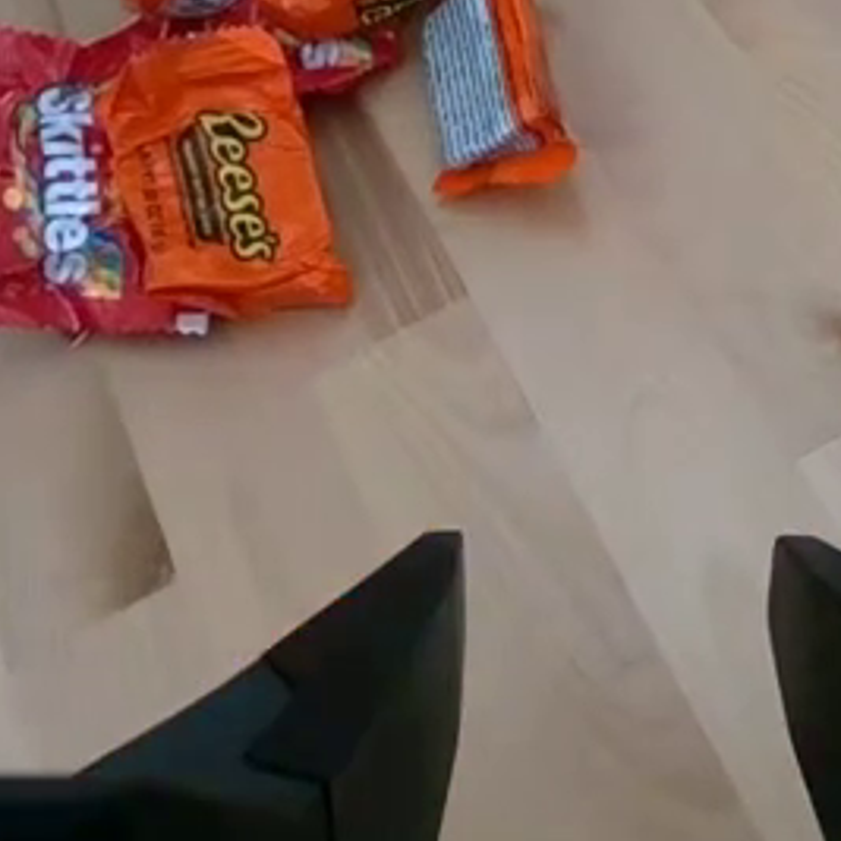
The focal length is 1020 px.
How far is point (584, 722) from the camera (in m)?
0.219
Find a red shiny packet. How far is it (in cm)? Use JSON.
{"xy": [36, 263], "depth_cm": 25.6}
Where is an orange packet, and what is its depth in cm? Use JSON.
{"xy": [505, 143], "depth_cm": 25.2}
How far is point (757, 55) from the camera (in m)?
0.266
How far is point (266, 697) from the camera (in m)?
0.067
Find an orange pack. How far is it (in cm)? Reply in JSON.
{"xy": [212, 149], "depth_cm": 25.8}
